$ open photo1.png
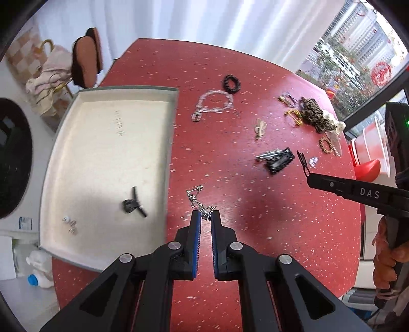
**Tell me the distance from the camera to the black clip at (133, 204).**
It's 18.9 centimeters away.

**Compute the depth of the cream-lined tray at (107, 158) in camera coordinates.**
I'd say 20.9 centimeters.

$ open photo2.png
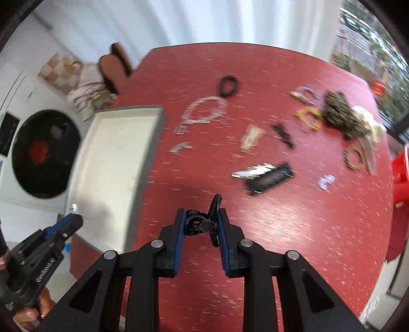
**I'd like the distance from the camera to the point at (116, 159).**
29.5 centimeters.

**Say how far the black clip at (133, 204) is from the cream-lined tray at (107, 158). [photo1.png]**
Looks like 8.8 centimeters.

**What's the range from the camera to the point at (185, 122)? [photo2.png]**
The depth is 28.5 centimeters.

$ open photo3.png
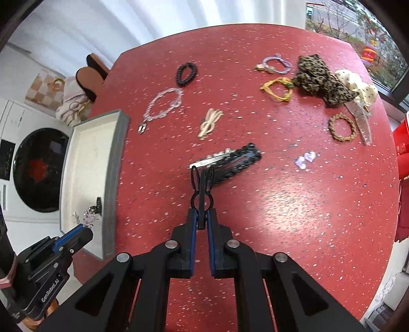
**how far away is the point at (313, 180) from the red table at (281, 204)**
The distance is about 5.7 centimeters.

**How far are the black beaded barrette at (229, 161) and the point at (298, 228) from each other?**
Straight line: 13.2 centimeters.

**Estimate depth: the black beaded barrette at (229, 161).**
The depth is 20.8 centimeters.

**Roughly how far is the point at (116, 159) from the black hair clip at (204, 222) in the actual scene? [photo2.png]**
Just about 26.3 centimeters.

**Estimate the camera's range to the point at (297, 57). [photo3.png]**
Roughly 20.3 centimeters from the viewpoint.

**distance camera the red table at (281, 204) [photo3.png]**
18.3 centimeters, roughly.

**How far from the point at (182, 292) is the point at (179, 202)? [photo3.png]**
I get 14.9 centimeters.

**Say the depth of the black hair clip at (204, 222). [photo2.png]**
I'd say 11.0 centimeters.

